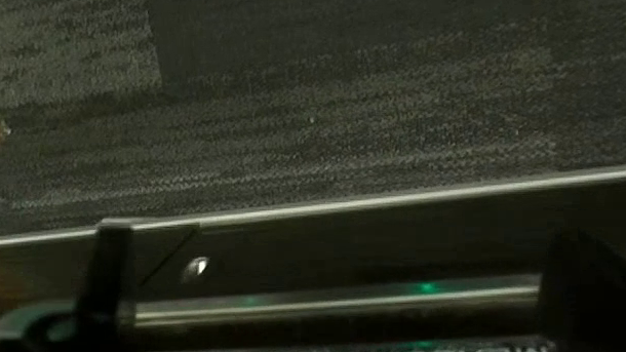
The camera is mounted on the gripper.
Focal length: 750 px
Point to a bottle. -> Bottle not visible
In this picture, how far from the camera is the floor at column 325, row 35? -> 107.0 centimetres
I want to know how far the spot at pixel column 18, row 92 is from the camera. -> 116.7 centimetres
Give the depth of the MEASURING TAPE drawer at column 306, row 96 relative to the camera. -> Not found
